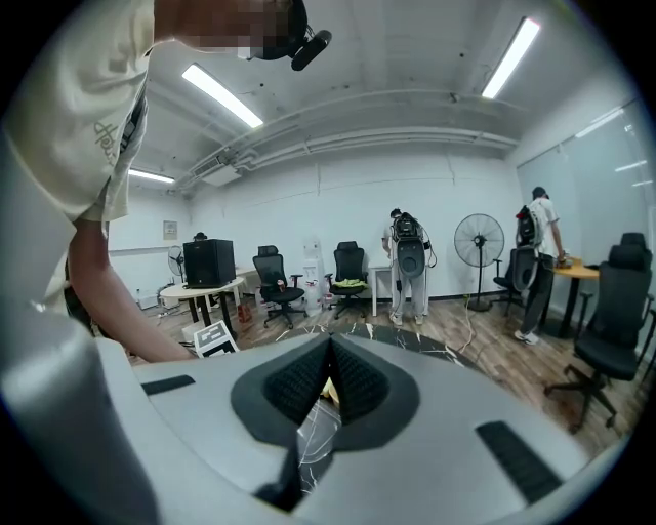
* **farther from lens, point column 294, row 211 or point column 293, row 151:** point column 294, row 211
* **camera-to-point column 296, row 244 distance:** 2.86 m
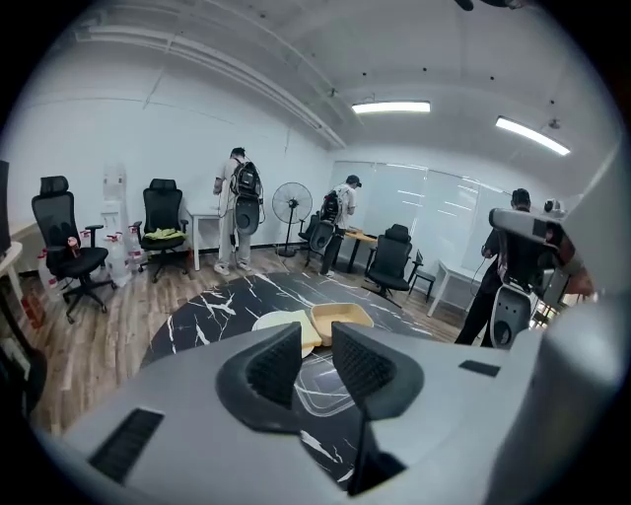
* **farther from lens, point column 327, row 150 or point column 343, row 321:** point column 327, row 150
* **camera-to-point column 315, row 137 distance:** 2.95 m
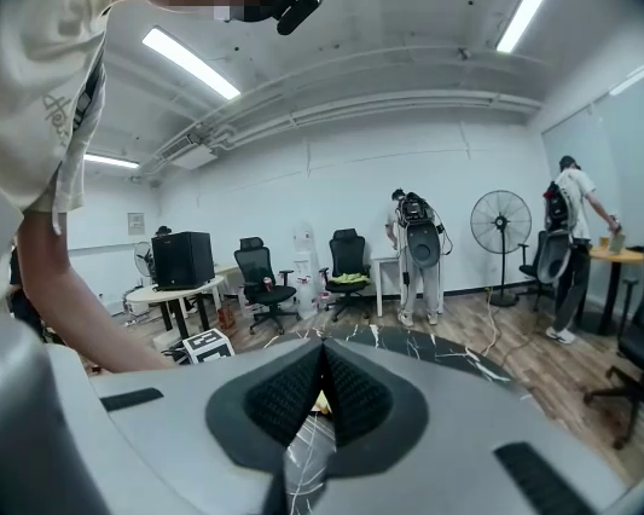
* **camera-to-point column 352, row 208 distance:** 2.53 m
